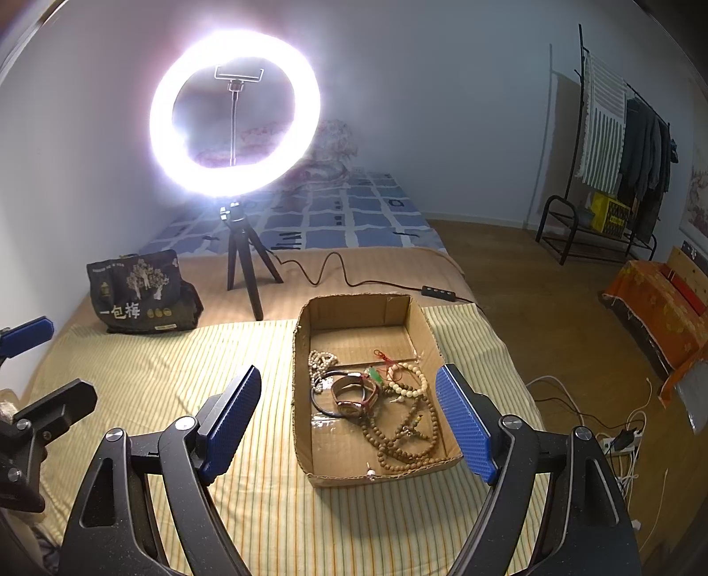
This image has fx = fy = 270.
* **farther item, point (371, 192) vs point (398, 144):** Point (398, 144)
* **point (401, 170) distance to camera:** 63 inches
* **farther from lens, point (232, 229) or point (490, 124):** Point (490, 124)
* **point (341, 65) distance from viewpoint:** 47 inches
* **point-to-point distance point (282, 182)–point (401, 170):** 33 inches
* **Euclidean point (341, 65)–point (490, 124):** 40 inches
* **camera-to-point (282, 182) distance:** 44 inches
